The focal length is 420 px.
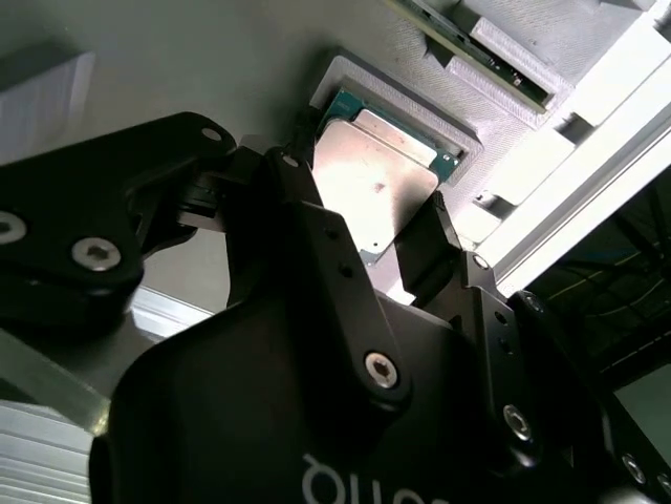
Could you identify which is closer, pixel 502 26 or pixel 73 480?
pixel 502 26

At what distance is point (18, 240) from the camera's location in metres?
0.058

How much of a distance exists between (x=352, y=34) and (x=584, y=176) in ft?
0.354

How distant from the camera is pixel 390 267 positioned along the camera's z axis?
0.190 metres

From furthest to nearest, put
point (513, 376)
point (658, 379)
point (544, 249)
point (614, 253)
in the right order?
point (614, 253)
point (658, 379)
point (544, 249)
point (513, 376)

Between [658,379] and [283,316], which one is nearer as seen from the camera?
[283,316]

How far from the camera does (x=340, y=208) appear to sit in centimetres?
14.8

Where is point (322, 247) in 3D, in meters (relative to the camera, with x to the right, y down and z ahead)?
(-0.002, -0.001, 0.086)

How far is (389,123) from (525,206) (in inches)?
3.12

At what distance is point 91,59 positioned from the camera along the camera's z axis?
13.3cm

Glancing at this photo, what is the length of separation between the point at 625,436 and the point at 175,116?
129mm

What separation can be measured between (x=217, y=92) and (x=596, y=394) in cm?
14.0

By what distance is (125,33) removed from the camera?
129 mm

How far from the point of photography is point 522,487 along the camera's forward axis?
0.072 metres

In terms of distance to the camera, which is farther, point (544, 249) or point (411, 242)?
point (544, 249)

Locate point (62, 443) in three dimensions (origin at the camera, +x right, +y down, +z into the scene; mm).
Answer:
(-200, 143, 304)

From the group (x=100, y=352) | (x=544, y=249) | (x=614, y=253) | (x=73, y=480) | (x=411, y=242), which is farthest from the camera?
(x=614, y=253)

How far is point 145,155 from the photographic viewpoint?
3.47 inches

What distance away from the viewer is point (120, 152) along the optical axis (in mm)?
85

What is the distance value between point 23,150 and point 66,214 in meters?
0.078

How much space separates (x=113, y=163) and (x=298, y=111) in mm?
76

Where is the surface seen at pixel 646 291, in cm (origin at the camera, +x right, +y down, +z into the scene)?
(98.7, 12.9, 129.4)

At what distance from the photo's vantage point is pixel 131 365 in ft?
0.201
